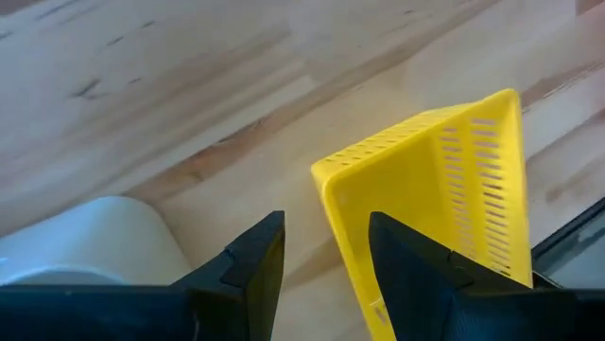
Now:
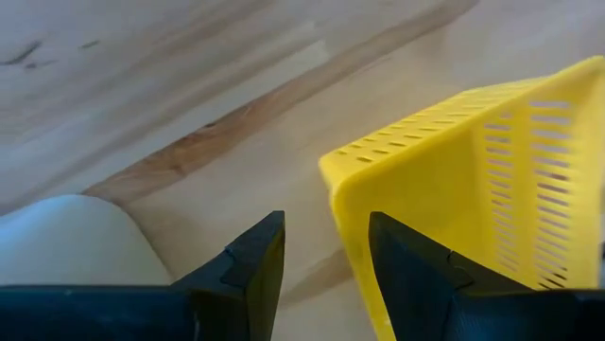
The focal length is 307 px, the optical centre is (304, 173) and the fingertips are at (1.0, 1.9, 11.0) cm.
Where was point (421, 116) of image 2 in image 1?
[388, 131]
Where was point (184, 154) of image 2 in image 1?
[202, 163]
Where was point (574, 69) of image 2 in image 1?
[493, 97]
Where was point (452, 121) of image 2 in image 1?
[406, 135]
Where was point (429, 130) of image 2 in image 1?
[392, 142]
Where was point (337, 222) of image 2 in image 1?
[327, 214]
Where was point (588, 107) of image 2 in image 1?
[507, 125]
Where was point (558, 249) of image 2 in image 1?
[501, 235]
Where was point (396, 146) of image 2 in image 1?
[367, 154]
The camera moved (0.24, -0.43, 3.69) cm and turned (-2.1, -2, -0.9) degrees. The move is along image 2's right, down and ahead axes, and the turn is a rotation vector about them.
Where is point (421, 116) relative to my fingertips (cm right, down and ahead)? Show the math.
In image 1: (388, 131)
Lens distortion: small
With the camera's turn undone = (388, 131) rotated by (2.1, 2, 0.9) degrees = (401, 120)
Shift in x = 401 - 421 = -20 px
Pixels from centre = 401 - 304 = 97 px
Depth = (focal length * move right - pixels from centre * move ahead) / shift = (307 * 0.24 - 97 * 3.69) / (-20) = (73.68 - 357.93) / (-20) = -284.25 / (-20) = 14.2 cm
Right of the camera = (x - centre x) * depth / focal length = (421 - 304) * 14.2 / 307 = 5.4 cm
Down from the camera = (y - centre y) * depth / focal length = (116 - 173) * 14.2 / 307 = -2.6 cm
From the fingertips = (right, down, depth) - fingertips = (5.4, -2.6, 14.2) - (1.0, 1.9, 11.0) = (4.4, -4.5, 3.2) cm
Between the fingers? no
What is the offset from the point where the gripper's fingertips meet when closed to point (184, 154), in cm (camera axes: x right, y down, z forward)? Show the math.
In image 1: (202, 163)
Lens distortion: small
With the camera's turn undone = (202, 163) rotated by (2.1, 2, 0.9) degrees = (214, 150)
Shift in x = 214 - 184 = 30 px
Pixels from centre = 214 - 304 = -90 px
Depth = (focal length * move right - pixels from centre * move ahead) / shift = (307 * 0.24 - (-90) * 3.69) / 30 = (73.68 - (-332.1)) / 30 = 405.78 / 30 = 13.5 cm
Right of the camera = (x - centre x) * depth / focal length = (184 - 304) * 13.5 / 307 = -5.3 cm
Down from the camera = (y - centre y) * depth / focal length = (154 - 173) * 13.5 / 307 = -0.8 cm
From the fingertips = (right, down, depth) - fingertips = (-5.3, -0.8, 13.5) - (1.0, 1.9, 11.0) = (-6.3, -2.7, 2.5) cm
Between the fingers? no
